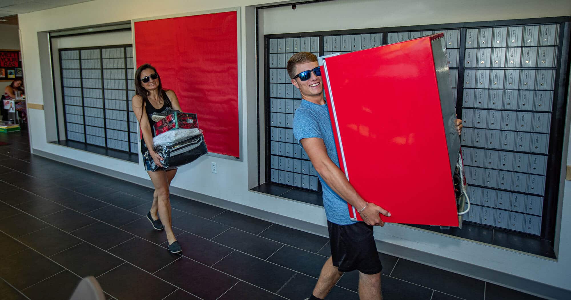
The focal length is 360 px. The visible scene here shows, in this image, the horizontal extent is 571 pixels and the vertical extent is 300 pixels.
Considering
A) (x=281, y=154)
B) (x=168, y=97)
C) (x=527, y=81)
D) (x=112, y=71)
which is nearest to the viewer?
(x=527, y=81)

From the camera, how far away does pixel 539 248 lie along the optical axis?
249cm

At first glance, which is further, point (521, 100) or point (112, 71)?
point (112, 71)

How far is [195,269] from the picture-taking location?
8.95 ft

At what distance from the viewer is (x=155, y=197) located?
335cm

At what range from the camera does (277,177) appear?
3916 mm

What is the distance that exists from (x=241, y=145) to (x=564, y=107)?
8.83 feet

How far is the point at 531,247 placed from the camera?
2502mm

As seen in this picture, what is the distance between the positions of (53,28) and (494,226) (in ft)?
21.4

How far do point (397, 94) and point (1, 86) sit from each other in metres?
12.7

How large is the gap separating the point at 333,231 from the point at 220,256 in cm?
142

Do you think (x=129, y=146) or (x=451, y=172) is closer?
(x=451, y=172)

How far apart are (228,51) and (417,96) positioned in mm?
2704

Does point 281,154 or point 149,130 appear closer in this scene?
point 149,130

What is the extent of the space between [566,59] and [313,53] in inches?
77.6

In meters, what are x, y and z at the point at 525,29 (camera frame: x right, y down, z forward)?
(1.68, -0.84, 2.53)

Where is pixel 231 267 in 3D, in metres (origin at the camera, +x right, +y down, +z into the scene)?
(-0.42, 0.89, 2.77)

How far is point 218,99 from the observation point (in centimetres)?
386

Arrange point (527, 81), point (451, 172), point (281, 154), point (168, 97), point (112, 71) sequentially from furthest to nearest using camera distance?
point (112, 71) > point (281, 154) > point (168, 97) > point (527, 81) > point (451, 172)

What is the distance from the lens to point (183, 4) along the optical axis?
3.98 metres

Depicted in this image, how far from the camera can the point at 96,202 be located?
4145mm

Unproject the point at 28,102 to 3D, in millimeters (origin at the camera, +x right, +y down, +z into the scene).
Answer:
(-4593, -846, 6469)

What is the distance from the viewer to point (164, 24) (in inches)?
163
